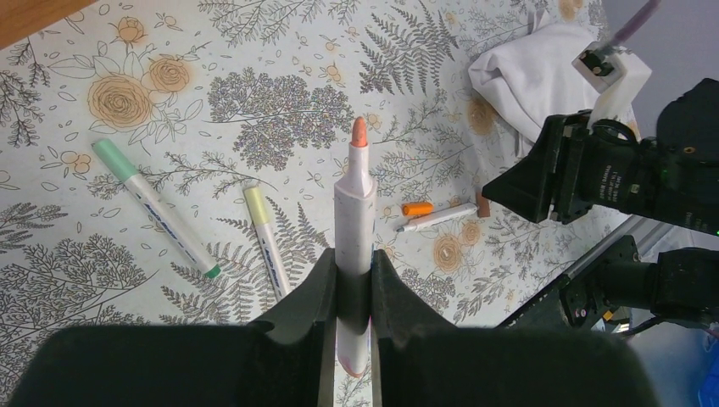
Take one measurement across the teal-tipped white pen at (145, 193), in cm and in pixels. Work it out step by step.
Real size ≈ 12.3 cm
Edge pixels: (99, 142), (217, 275)
Apparent size = √((217 − 99)² + (275 − 142)²) = 178 px
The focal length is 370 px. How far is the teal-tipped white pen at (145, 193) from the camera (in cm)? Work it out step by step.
Distance from the camera = focal length × real size ÷ apparent size = 370 × 12.3 ÷ 178 = 25.6 cm
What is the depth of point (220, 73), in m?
0.30
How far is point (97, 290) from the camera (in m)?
0.25
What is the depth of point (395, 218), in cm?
36.9
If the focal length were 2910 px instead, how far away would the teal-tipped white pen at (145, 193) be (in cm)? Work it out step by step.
Distance from the camera = focal length × real size ÷ apparent size = 2910 × 12.3 ÷ 178 = 201.1 cm
